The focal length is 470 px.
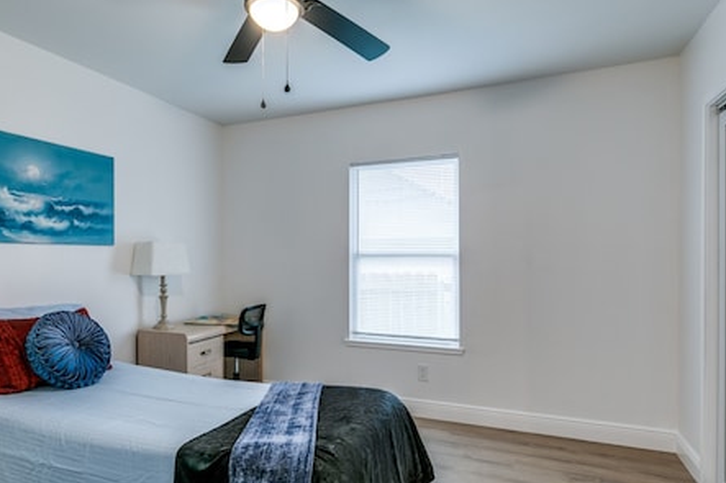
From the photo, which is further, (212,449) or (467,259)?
(467,259)

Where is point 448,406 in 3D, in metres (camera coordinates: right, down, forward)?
(0.65, 1.31, 3.77)

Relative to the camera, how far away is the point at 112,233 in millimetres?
3224

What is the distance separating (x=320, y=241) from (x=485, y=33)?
82.6 inches

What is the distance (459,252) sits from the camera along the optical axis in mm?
3795

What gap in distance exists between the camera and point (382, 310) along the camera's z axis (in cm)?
408

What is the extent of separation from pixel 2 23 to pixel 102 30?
1.74 feet

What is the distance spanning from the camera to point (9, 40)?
2.59m

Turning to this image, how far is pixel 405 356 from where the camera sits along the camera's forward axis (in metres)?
3.91

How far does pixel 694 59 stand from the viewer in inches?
122

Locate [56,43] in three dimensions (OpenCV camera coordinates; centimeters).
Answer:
(-186, -120, 271)

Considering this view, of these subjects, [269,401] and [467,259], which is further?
[467,259]

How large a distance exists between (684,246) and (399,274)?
192 cm

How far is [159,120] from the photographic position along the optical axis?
3.74 m

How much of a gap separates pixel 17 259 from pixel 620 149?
3952 millimetres

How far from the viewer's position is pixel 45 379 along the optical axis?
2.17 metres

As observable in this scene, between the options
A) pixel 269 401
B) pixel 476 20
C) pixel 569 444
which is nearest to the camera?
pixel 269 401

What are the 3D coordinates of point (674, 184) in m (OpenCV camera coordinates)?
(2.02, -0.37, 3.37)

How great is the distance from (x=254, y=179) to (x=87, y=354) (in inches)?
96.4

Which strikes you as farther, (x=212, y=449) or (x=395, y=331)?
(x=395, y=331)

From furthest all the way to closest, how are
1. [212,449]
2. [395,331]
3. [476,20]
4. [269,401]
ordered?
[395,331], [476,20], [269,401], [212,449]

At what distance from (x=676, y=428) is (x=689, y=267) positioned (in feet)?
3.56

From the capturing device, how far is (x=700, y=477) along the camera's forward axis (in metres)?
2.85
